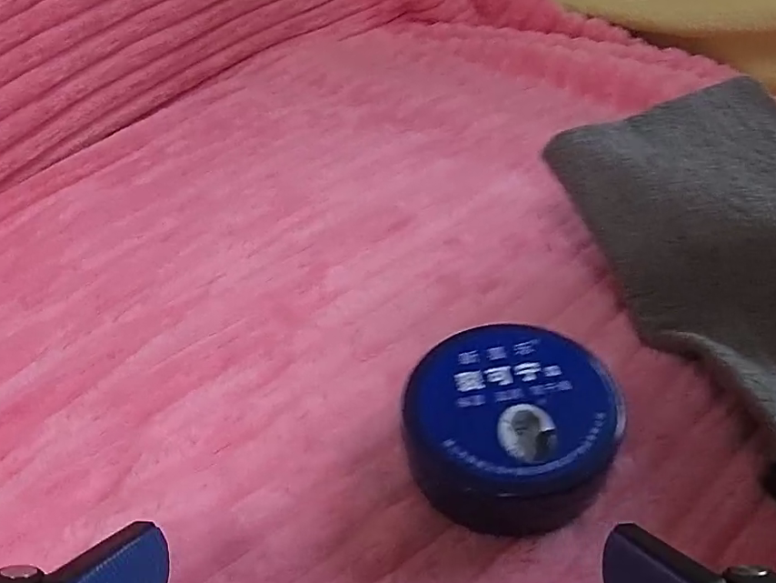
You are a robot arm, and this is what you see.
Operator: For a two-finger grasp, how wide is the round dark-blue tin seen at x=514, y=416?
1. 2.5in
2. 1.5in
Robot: 1
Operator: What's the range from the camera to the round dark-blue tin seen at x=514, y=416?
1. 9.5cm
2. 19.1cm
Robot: 2
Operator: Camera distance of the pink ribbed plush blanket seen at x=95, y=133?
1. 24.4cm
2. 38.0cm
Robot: 2
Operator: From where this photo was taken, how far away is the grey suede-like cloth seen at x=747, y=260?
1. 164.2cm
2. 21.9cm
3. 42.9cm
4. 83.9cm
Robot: 2
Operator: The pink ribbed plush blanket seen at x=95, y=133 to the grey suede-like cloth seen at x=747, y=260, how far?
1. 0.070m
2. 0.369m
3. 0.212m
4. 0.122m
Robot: 2
